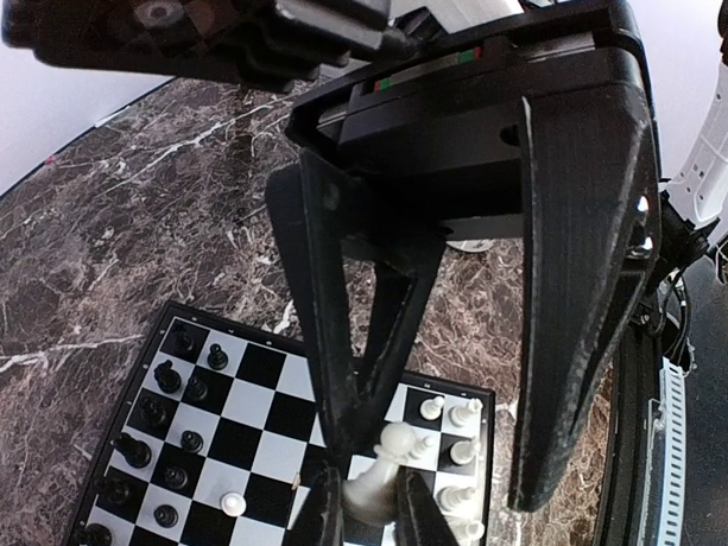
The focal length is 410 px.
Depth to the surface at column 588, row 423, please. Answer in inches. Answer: It's roughly 13.3 inches from the lens.
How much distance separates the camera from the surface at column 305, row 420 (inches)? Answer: Somewhere near 10.8 inches.
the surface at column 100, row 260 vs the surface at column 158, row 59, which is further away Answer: the surface at column 100, row 260
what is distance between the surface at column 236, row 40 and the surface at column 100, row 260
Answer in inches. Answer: Straight line: 14.1 inches.
